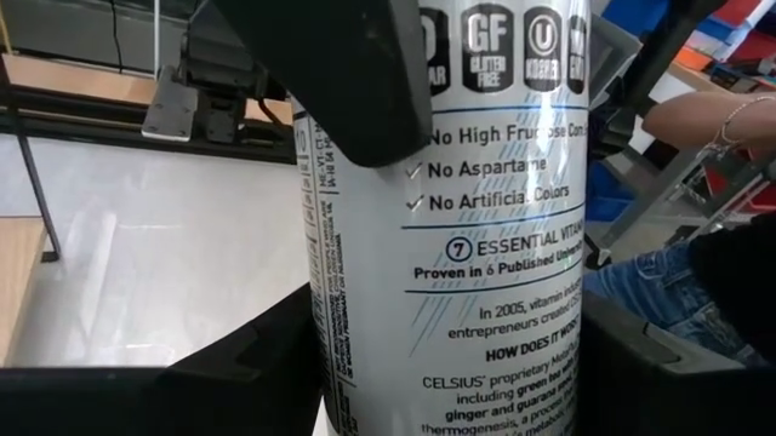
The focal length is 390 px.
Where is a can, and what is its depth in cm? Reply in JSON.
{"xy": [445, 230], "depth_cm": 5.7}
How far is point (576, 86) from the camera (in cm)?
6.0
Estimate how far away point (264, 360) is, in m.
0.063
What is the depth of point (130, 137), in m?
0.454
